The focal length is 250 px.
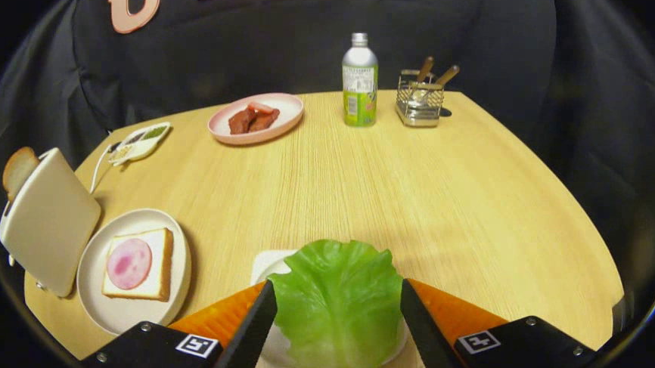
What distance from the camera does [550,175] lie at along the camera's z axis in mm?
308

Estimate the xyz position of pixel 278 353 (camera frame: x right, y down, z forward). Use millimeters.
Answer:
(-42, 159, 155)

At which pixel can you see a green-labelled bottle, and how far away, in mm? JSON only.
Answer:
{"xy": [360, 81], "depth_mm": 377}

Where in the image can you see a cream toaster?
(49, 221)

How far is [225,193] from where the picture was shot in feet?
1.097

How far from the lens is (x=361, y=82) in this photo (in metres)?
0.378

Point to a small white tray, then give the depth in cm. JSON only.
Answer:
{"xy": [265, 265], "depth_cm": 23.4}

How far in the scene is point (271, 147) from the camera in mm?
421

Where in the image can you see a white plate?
(100, 307)

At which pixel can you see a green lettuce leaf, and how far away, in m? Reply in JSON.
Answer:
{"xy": [338, 316], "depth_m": 0.156}

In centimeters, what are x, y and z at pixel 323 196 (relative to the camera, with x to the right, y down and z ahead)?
(-0.5, 1.8, 32.0)

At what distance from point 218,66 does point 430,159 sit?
661 mm

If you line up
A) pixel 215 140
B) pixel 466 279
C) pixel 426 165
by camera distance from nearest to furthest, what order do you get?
pixel 466 279
pixel 426 165
pixel 215 140

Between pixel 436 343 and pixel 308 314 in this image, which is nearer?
pixel 436 343

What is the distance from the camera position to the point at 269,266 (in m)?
0.230

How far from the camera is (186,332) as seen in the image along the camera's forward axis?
74mm

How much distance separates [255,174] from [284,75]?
43.8 centimetres

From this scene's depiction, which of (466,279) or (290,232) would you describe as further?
(290,232)

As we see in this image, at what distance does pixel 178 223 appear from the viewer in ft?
0.953

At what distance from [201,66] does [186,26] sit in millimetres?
177

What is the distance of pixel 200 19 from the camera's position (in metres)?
0.488

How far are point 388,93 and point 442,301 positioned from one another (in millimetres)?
620

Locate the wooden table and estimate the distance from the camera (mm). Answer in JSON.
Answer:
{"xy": [453, 207], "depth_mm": 286}
